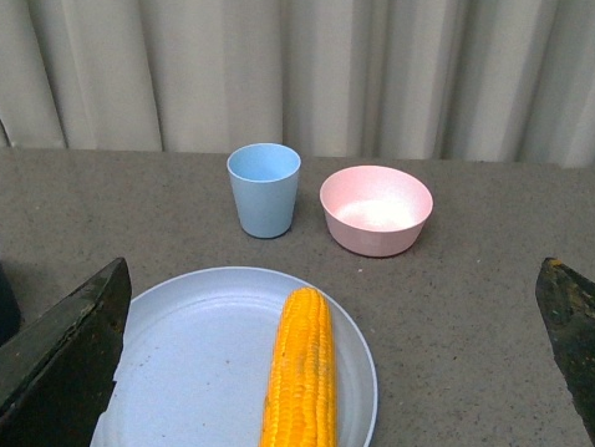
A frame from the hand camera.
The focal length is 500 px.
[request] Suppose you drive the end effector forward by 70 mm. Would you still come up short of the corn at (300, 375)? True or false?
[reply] True.
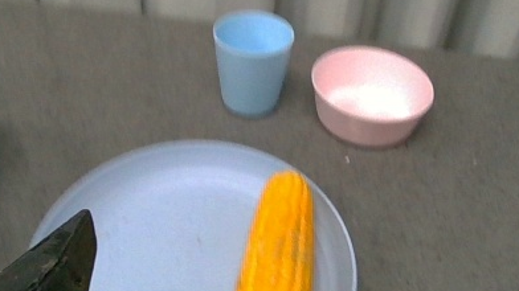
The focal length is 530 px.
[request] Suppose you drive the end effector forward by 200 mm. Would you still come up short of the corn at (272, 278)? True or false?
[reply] False.
